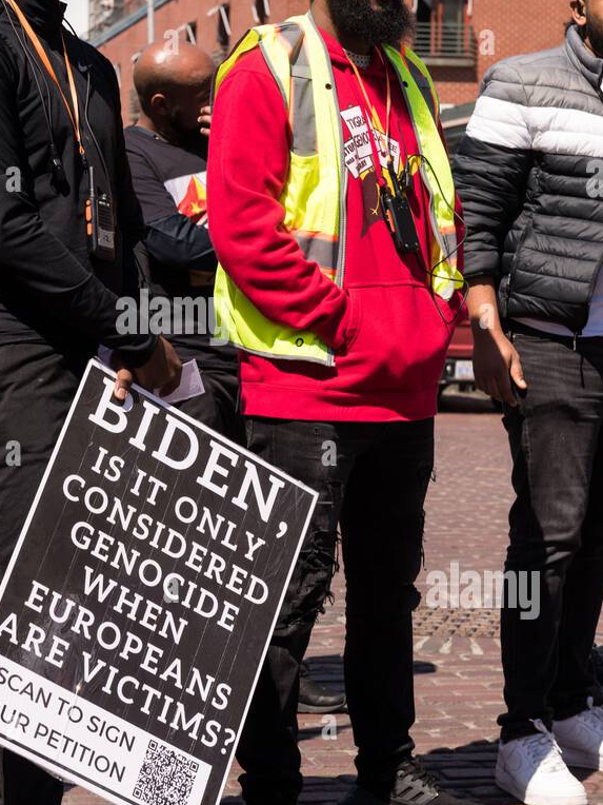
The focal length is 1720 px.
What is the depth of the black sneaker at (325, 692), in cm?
603.9
